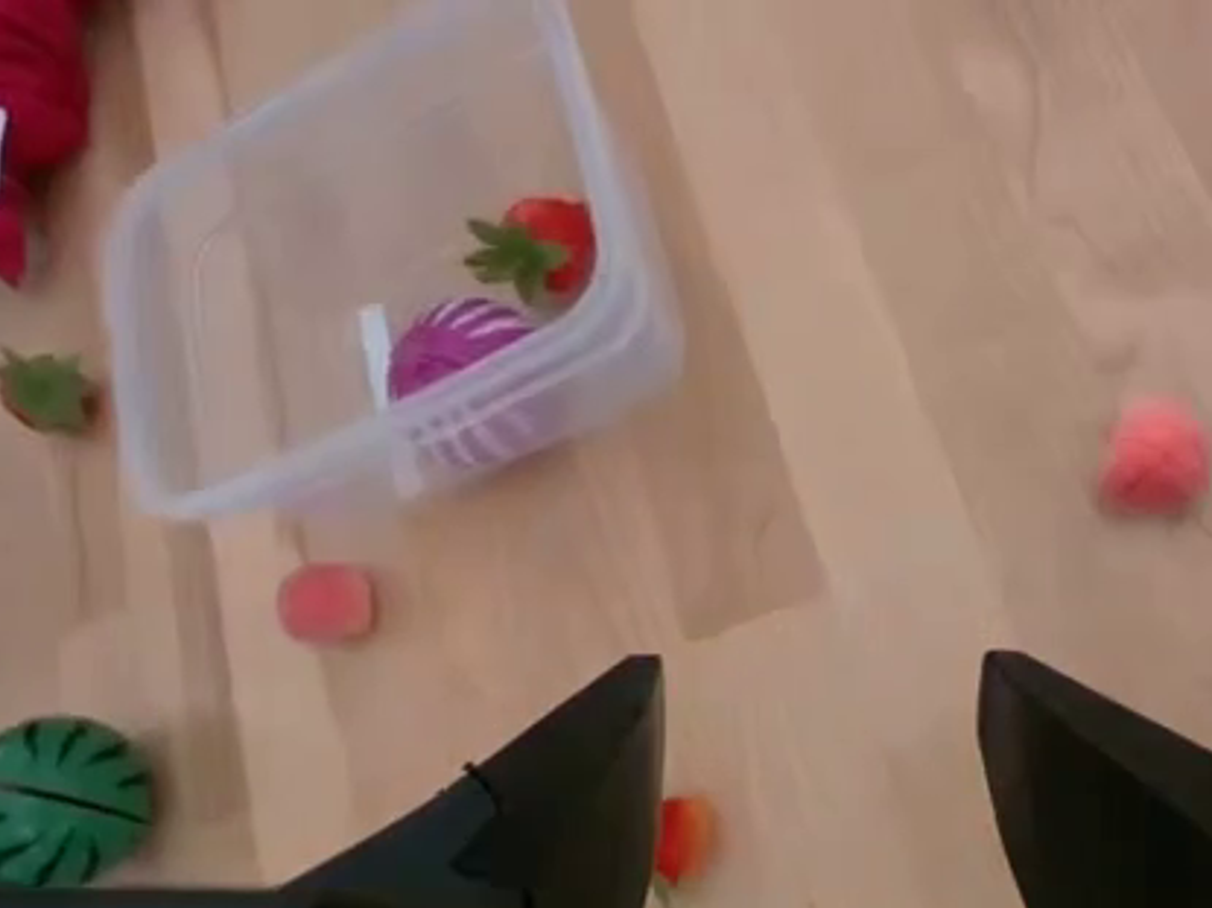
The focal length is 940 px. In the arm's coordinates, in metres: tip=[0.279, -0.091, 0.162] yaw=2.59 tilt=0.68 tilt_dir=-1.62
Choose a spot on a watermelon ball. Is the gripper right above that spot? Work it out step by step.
Watermelon ball: at (54, 801)
Spot straight below the gripper: (986, 722)
Offset right in the picture: about -0.312 m
Offset up in the picture: about -0.027 m
Picture right, in the arm's axes = (cos(yaw), sin(yaw)) = (cos(2.59), sin(2.59)) = (-0.852, 0.524)
Picture up, in the arm's axes = (-sin(yaw), cos(yaw)) = (-0.524, -0.852)
Move = offset right * picture right + offset up * picture up = -0.312 * (-0.852, 0.524) + (-0.027) * (-0.524, -0.852) = (0.280, -0.140) m
Target = tip + move = (0.279, -0.091) + (0.280, -0.140) = (0.559, -0.231) m
Length of the move = sqrt(0.280^2 + (-0.140)^2) = 0.313 m
Lined up (within 0.02 m)? 0.313 >= 0.02, so no
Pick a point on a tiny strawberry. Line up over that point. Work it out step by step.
Tiny strawberry: at (687, 818)
Spot straight below the gripper: (986, 722)
Offset right in the picture: about -0.089 m
Offset up in the picture: about -0.028 m
Picture right, in the arm's axes = (cos(yaw), sin(yaw)) = (cos(2.59), sin(2.59)) = (-0.852, 0.524)
Picture up, in the arm's axes = (-sin(yaw), cos(yaw)) = (-0.524, -0.852)
Move = offset right * picture right + offset up * picture up = -0.089 * (-0.852, 0.524) + (-0.028) * (-0.524, -0.852) = (0.090, -0.023) m
Target = tip + move = (0.279, -0.091) + (0.090, -0.023) = (0.369, -0.114) m
Length of the move = sqrt(0.090^2 + (-0.023)^2) = 0.093 m
Lined up before moving (within 0.02 m)? 0.093 >= 0.02, so no
